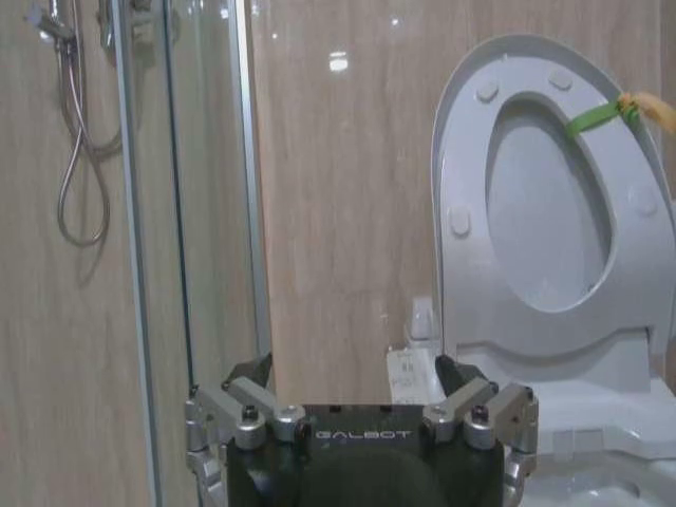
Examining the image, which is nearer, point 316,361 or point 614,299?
point 614,299

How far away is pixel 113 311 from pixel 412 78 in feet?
3.188

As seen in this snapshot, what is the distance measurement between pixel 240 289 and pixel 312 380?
0.881ft

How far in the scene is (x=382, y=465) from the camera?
4.47 inches

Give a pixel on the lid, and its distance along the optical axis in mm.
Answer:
(544, 212), 640 mm

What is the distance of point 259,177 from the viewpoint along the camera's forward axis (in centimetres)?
95.3

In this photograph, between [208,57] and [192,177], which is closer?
[192,177]

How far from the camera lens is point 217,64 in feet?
2.523

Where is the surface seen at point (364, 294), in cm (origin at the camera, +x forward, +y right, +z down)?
(92.8, 7.1, 7.0)

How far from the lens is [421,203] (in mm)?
926

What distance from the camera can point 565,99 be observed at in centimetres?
61.7

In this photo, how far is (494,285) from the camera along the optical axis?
564 mm

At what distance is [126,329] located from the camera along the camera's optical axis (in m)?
0.976

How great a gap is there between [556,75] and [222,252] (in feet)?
2.338

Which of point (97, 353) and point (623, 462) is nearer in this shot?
point (623, 462)

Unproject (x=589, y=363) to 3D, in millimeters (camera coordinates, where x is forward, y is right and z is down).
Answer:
(575, 430, 133)

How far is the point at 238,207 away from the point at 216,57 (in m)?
0.261

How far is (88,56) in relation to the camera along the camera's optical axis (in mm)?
958
